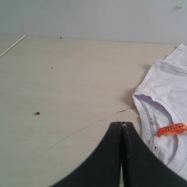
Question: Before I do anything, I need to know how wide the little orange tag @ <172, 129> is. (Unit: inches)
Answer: 0.6 inches

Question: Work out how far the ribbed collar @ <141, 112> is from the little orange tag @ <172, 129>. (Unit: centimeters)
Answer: 7.5 centimeters

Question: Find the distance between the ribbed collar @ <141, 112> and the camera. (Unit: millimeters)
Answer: 382 millimeters

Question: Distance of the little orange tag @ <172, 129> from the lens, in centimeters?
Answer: 32.6 centimeters

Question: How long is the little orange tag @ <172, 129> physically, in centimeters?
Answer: 5.0 centimeters

